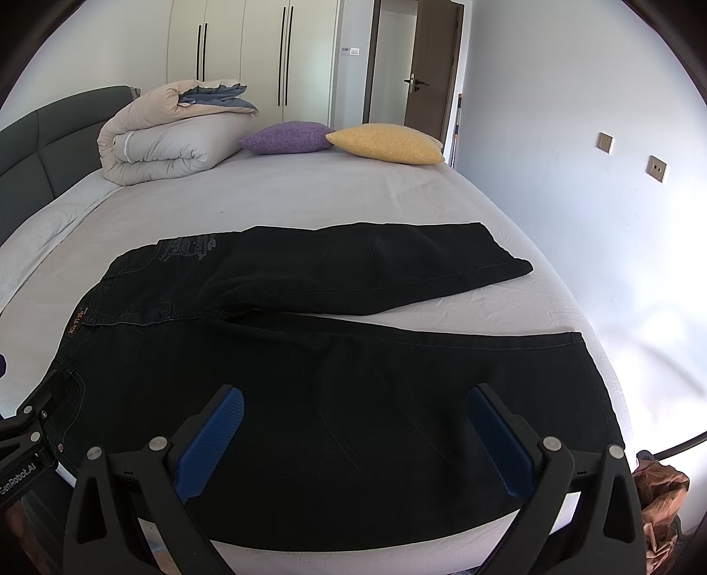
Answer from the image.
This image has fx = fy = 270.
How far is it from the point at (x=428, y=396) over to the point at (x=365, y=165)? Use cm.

About 63.2 cm.

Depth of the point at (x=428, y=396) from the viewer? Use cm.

About 21.9 cm.

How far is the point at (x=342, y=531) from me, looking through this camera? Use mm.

About 141 mm.

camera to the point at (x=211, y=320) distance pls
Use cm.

About 25.9 cm.

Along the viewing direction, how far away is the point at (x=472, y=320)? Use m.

About 0.282 m.

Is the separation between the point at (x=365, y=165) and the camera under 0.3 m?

No.

